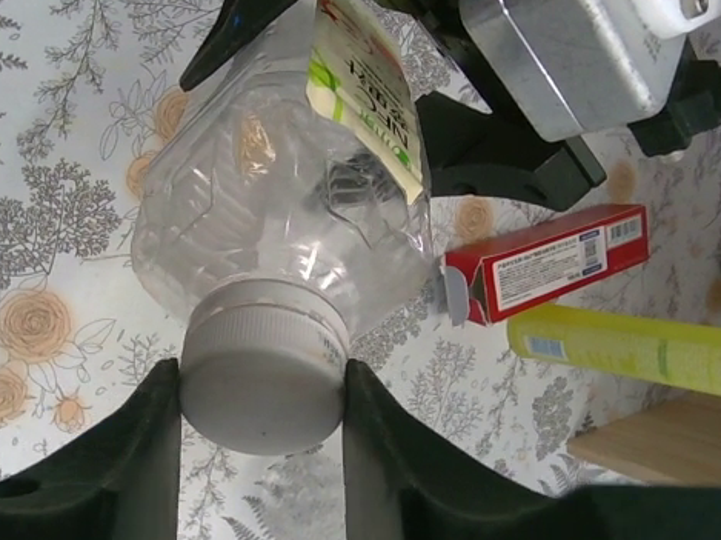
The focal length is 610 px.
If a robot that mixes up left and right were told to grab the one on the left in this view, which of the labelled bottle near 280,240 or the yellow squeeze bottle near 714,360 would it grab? the yellow squeeze bottle
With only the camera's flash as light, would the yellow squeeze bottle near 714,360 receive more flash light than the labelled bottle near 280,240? no
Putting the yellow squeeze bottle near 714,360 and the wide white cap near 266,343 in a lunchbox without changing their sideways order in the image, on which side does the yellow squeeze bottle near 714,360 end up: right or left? right
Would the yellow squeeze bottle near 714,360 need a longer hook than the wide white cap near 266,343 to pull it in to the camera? yes
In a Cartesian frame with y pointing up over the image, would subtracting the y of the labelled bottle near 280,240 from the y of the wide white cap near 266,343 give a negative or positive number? negative
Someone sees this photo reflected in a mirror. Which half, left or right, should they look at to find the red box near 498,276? left
